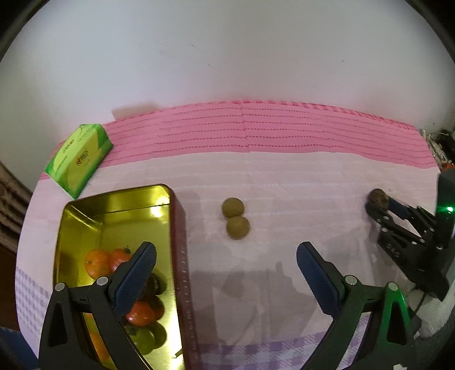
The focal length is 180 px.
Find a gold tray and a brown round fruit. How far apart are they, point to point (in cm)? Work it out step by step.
Gold tray: pixel (119, 219), depth ≈ 20.3 cm
Brown round fruit: pixel (233, 207), depth ≈ 18.7 cm
Difference in the image plane ≈ 15.3 cm
Depth difference = 20.3 - 18.7 = 1.6 cm
Distance = √(difference in the image plane² + depth difference²) = √(15.3² + 1.6²) = 15.4 cm
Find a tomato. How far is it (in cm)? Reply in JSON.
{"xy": [141, 315], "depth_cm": 12.3}
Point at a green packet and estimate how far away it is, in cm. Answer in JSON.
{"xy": [92, 144], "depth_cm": 23.3}
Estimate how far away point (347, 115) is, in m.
0.294
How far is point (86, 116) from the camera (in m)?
0.303
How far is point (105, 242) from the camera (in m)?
0.187
